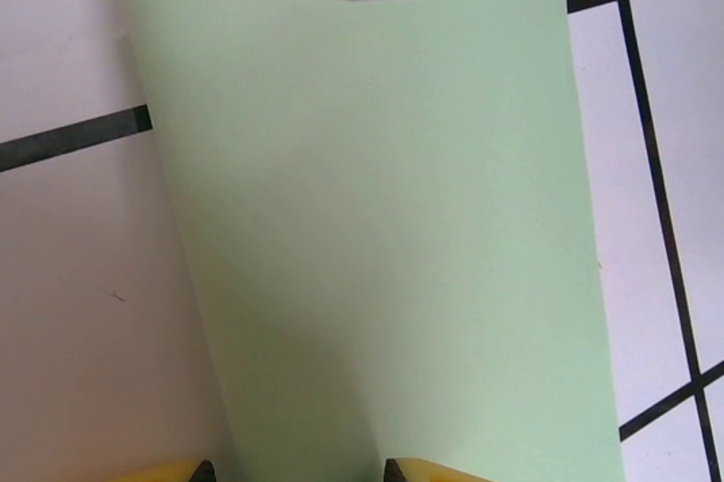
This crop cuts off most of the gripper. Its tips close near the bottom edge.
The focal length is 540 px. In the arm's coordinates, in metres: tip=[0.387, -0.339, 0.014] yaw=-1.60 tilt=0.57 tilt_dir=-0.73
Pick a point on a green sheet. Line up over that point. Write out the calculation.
Green sheet: at (374, 165)
Where the gripper would land: (291, 476)
Offset right in the picture ≈ 0.016 m
Offset up in the picture ≈ 0.057 m
Picture right, in the arm's axes = (cos(yaw), sin(yaw)) = (cos(-1.60), sin(-1.60)) = (-0.029, -1.000)
Picture up, in the arm's axes = (-sin(yaw), cos(yaw)) = (1.000, -0.029)
Move = offset right × picture right + offset up × picture up = 0.016 × (-0.029, -1.000) + 0.057 × (1.000, -0.029) = (0.057, -0.018) m
New position = tip + move = (0.387, -0.339) + (0.057, -0.018) = (0.444, -0.357) m
Length of the move = √(0.057² + (-0.018)²) = 0.060 m
Lined up to begin with (within 0.02 m)? 0.060 ≥ 0.02, so no
